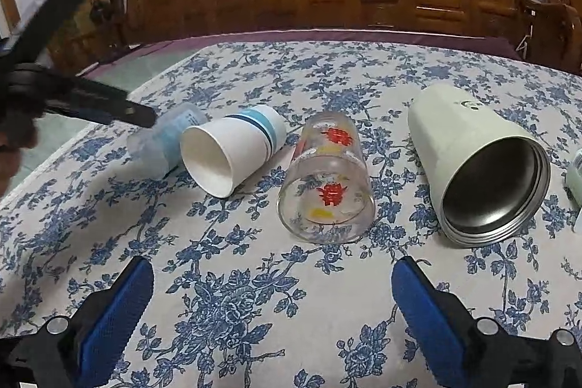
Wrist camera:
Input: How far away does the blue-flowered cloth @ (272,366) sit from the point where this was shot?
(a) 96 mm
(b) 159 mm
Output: (b) 159 mm
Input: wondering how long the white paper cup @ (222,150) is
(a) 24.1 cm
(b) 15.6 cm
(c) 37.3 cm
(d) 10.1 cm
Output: (d) 10.1 cm
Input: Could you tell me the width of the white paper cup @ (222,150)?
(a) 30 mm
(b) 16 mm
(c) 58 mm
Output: (c) 58 mm
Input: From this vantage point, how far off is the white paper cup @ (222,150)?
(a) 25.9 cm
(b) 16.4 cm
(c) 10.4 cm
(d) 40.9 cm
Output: (a) 25.9 cm
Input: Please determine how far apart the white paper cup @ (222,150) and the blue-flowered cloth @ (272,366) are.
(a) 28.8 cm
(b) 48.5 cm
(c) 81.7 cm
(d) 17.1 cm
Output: (d) 17.1 cm
